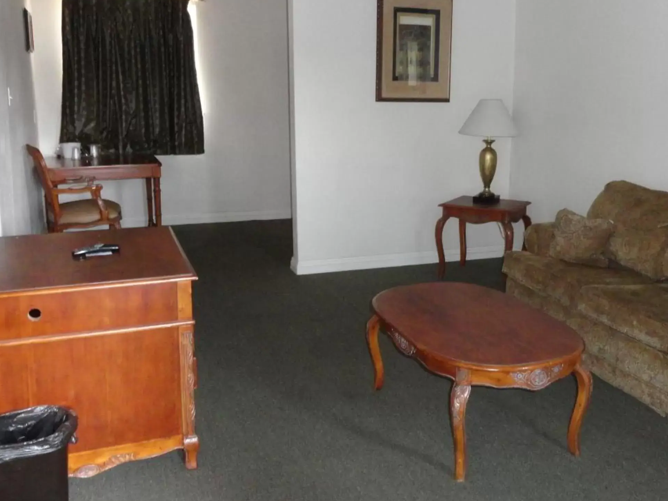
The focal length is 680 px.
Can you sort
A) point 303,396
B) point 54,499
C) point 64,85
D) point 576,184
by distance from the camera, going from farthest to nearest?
1. point 64,85
2. point 576,184
3. point 303,396
4. point 54,499

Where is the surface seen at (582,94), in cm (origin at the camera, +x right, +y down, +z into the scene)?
(164, -103, 427)

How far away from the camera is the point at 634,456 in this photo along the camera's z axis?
2525 millimetres

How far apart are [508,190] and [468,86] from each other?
2.90ft

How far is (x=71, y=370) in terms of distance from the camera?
7.74 feet

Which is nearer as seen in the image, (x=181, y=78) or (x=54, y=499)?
(x=54, y=499)

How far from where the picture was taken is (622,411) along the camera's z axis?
2.87m

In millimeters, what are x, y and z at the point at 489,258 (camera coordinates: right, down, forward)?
(1245, 63, 5344)

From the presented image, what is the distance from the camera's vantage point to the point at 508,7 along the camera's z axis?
4917 millimetres

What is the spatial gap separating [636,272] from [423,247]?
2.05 meters

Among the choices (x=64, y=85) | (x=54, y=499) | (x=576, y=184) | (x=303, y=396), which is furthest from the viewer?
(x=64, y=85)

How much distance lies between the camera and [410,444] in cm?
268

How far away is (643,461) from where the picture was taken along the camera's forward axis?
2488mm

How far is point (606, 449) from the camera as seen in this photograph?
8.48 feet

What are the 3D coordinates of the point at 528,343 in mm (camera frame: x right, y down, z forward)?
(713, 340, 2449)

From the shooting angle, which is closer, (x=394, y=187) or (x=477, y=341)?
(x=477, y=341)

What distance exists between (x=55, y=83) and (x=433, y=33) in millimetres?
3341

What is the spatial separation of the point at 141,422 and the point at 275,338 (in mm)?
1360

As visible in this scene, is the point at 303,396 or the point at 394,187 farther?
the point at 394,187

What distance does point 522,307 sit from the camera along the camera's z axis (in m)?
2.81

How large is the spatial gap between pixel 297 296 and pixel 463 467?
2226 millimetres

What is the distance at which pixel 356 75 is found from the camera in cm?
473

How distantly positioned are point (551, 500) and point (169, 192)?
17.0ft
